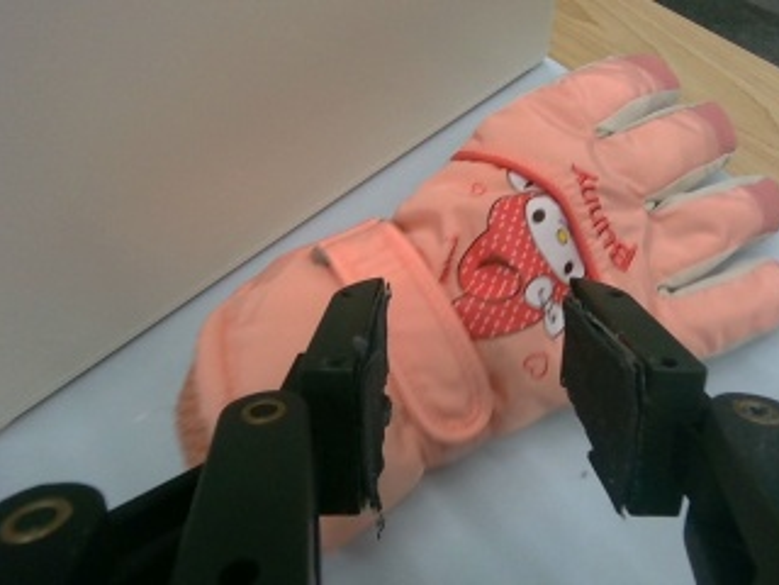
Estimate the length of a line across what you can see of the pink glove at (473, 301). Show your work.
Actual size ≈ 7.4 cm
Edge pixels: (421, 189), (529, 423)
Apparent size = √((529 − 421)² + (423 − 189)²) = 258 px
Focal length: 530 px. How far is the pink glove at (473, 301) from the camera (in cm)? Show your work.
Depth = focal length × actual size ÷ apparent size = 530 × 7.4 ÷ 258 = 15.2 cm
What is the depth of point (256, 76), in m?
0.163
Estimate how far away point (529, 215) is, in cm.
14.6
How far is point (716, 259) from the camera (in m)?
0.167
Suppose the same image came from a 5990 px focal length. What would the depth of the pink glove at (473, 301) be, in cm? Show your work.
Depth = focal length × actual size ÷ apparent size = 5990 × 7.4 ÷ 258 = 171.8 cm
